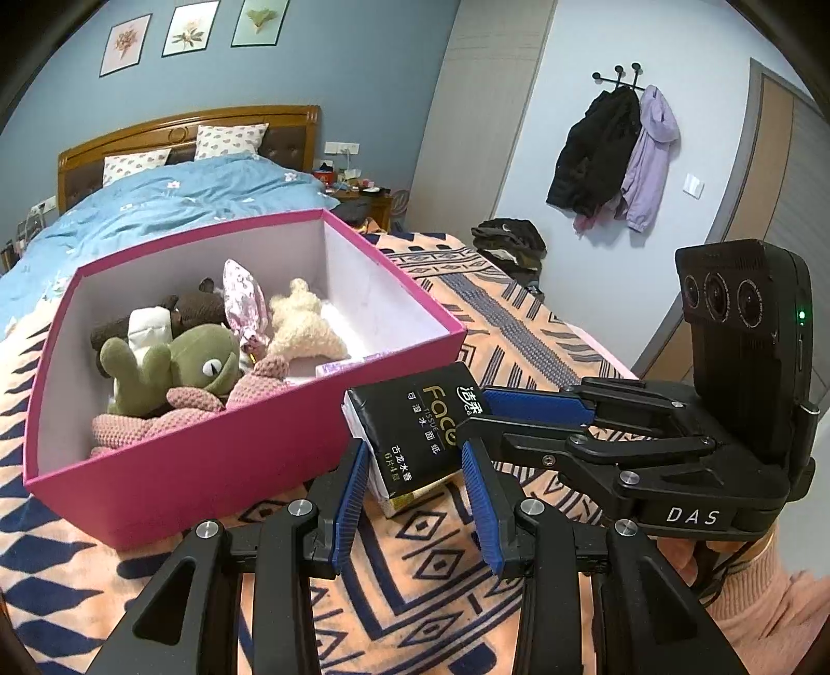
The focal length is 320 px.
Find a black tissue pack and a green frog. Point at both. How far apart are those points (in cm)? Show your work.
Black tissue pack: pixel (415, 426), depth ≈ 12.7 cm
Green frog: pixel (192, 364), depth ≈ 19.6 cm
Difference in the image plane ≈ 16.9 cm
Depth difference = 19.6 - 12.7 = 6.9 cm
Straight-line distance = sqrt(difference in the image plane^2 + depth difference^2) = sqrt(16.9^2 + 6.9^2) = 18.3 cm
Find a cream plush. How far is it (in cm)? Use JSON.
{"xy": [304, 327], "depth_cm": 26.4}
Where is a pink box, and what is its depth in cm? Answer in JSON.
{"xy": [218, 468], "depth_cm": 14.0}
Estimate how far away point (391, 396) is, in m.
0.130
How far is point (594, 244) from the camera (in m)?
1.288
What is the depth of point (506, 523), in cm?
7.3
